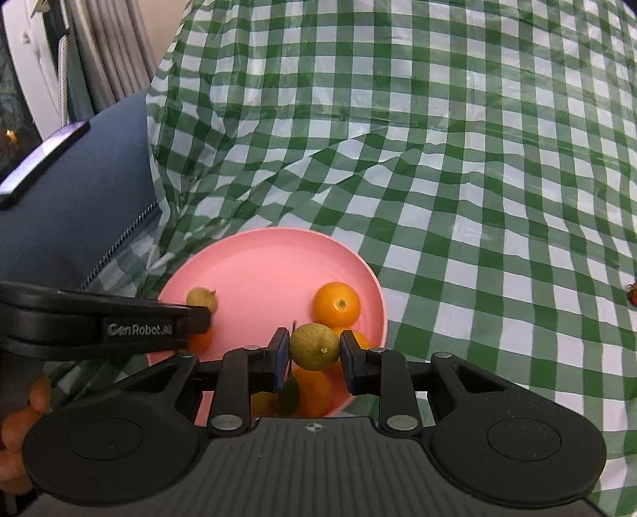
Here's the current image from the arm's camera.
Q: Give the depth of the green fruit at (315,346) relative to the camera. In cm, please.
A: Close to 13.1 cm.
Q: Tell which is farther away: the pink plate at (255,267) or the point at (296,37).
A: The point at (296,37), I'd say.
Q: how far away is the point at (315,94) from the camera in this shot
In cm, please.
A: It's 42.8 cm away.
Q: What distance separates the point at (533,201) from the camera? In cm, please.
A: The camera is 30.6 cm from the point at (533,201).
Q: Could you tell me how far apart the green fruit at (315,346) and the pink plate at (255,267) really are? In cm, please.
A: roughly 16.8 cm
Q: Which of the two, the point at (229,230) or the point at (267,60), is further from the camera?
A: Looks like the point at (267,60).
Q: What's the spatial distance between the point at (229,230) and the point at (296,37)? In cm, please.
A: Roughly 35.9 cm.
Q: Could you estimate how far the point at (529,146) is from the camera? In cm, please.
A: I'd say 33.3 cm.
